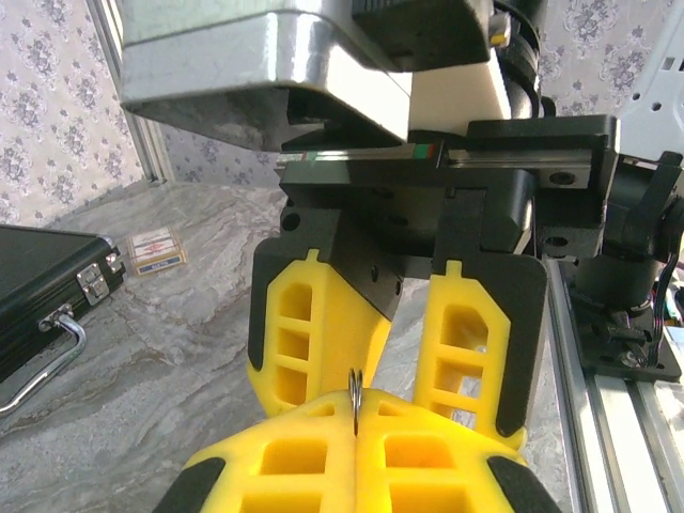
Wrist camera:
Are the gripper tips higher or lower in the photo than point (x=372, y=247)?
lower
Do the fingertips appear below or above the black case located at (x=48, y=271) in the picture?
below
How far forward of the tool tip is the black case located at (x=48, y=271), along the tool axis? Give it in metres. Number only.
0.289
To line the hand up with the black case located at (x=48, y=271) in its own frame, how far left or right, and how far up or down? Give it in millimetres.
left 298; down 117
